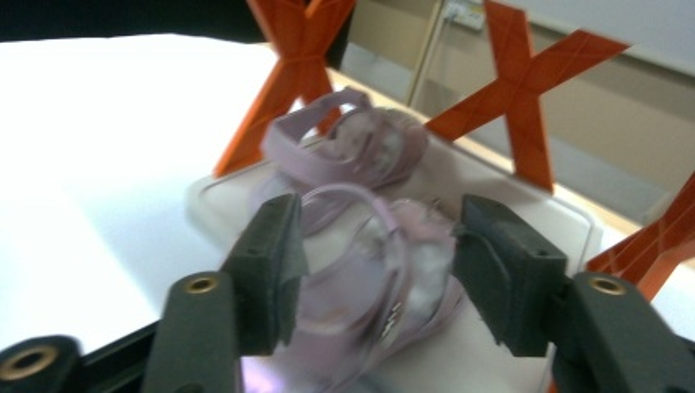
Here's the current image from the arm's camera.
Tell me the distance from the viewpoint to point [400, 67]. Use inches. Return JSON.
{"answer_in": 67.5}

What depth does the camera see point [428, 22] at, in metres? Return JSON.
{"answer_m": 1.525}

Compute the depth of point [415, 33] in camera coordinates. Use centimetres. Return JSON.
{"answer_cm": 158.3}

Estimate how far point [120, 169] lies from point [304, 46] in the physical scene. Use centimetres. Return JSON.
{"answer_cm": 15.7}

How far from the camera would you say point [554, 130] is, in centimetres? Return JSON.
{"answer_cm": 143.8}

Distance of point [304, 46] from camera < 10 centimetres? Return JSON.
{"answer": false}

